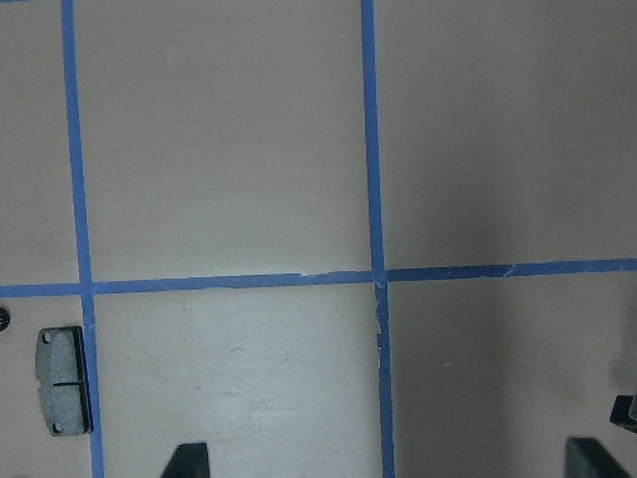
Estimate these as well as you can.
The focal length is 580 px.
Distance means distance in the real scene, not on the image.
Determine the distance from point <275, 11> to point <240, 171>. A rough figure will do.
13 centimeters.
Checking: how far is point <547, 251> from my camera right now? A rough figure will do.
46 centimeters.
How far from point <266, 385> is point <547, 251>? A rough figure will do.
25 centimeters.
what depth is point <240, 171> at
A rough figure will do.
47 centimeters.
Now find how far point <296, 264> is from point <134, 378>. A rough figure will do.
16 centimeters.
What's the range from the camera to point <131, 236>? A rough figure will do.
48 centimeters.
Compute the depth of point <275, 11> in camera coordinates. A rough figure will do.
46 centimeters.
